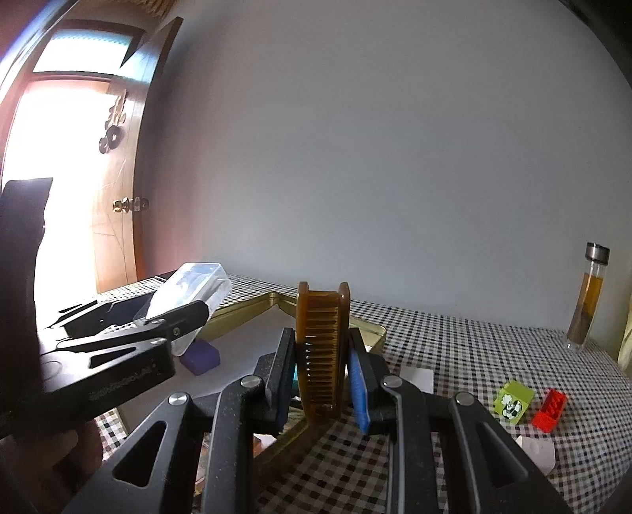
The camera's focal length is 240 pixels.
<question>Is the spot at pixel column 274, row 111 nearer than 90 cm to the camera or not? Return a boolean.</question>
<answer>True</answer>
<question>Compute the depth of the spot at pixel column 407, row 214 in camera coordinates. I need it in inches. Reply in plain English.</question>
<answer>In this image, the depth of the spot at pixel column 407, row 214 is roughly 18 in.</answer>
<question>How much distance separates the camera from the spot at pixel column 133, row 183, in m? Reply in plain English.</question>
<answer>From where the picture was taken, the spot at pixel column 133, row 183 is about 0.68 m away.</answer>
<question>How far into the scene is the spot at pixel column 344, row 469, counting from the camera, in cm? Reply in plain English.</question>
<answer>Relative to the camera, the spot at pixel column 344, row 469 sits at a depth of 15 cm.</answer>
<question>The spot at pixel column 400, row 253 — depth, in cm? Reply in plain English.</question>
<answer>In camera coordinates, the spot at pixel column 400, row 253 has a depth of 48 cm.</answer>
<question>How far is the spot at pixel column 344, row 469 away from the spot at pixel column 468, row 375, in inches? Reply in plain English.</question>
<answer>The vector from the spot at pixel column 344, row 469 to the spot at pixel column 468, row 375 has a length of 9 in.</answer>
